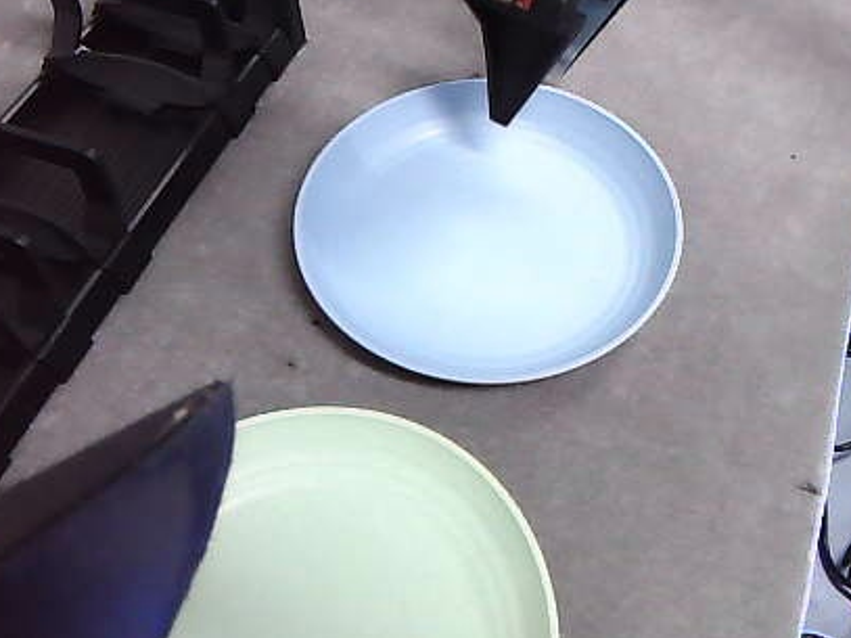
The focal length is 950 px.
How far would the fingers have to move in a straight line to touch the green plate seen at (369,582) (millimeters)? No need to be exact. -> 297
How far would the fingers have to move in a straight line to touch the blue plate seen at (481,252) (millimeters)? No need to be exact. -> 373
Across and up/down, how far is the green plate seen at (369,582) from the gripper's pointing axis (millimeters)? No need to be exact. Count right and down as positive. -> -77, 207
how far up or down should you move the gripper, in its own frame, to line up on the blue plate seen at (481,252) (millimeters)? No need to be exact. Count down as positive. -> 122
